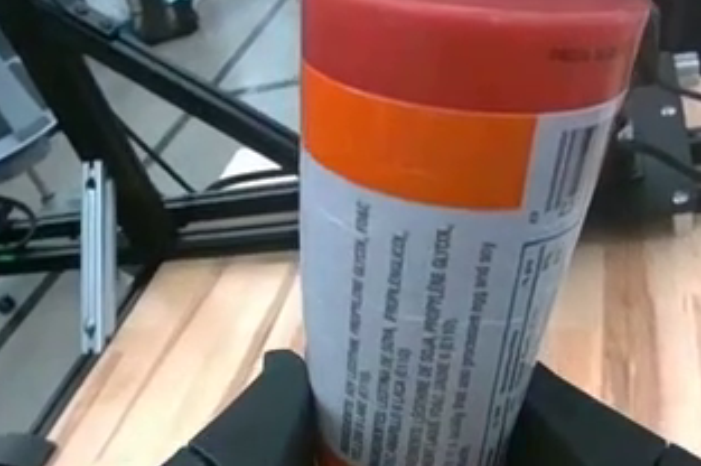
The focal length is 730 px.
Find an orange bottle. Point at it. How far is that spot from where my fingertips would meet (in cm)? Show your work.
Where the fingertips would meet: pixel (401, 377), depth ≈ 10.9 cm
Orange bottle: pixel (453, 252), depth ≈ 7.0 cm
Ahead = object depth - fingertip depth = 7.0 - 10.9 = -3.9 cm
Right of the fingertips ≈ 0.1 cm
Down from the fingertips ≈ -1.9 cm
Straight-line distance = √(ahead² + right² + down²) = √((-3.9)² + 0.1² + (-1.9)²) = 4.3 cm
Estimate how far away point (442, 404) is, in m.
0.080
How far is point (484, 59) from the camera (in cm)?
6.0
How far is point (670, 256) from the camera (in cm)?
44.3
